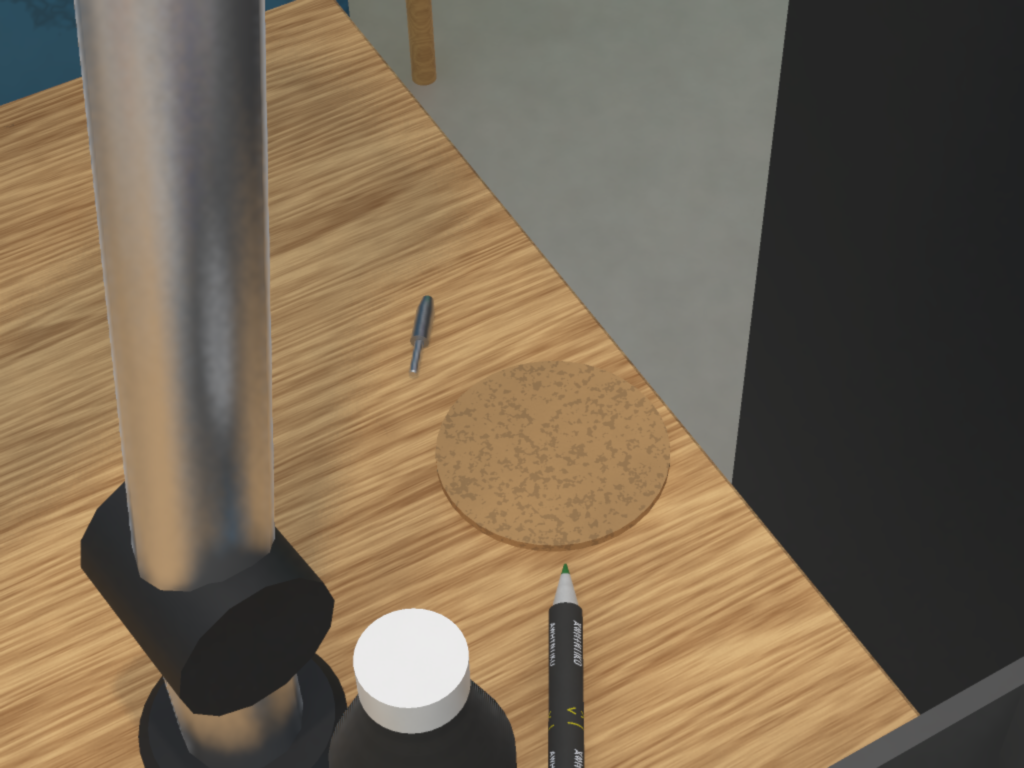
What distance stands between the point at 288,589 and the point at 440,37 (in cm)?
163.4

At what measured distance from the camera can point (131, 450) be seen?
0.486 metres

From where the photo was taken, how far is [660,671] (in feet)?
2.156

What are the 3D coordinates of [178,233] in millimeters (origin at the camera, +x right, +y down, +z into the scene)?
(-78, -35, 423)

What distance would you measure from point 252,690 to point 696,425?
1.193 metres

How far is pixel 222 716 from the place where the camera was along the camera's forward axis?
56.8 centimetres

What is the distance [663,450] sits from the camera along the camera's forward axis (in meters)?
0.718

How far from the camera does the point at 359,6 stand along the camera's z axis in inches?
83.92

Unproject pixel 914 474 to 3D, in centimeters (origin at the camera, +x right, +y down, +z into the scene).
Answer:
(27.6, 6.2, 123.9)

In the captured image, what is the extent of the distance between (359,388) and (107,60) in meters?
0.363

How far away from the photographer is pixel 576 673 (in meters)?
0.644

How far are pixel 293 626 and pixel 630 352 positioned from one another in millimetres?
1251

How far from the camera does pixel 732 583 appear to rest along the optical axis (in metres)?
0.681

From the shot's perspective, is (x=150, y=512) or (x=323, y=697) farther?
(x=323, y=697)

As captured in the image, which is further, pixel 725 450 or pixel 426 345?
pixel 725 450

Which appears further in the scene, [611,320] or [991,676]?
[611,320]

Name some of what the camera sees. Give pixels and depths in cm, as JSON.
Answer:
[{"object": "coaster", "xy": [553, 456], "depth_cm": 71.7}]

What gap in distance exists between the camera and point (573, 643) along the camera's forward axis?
2.138 feet
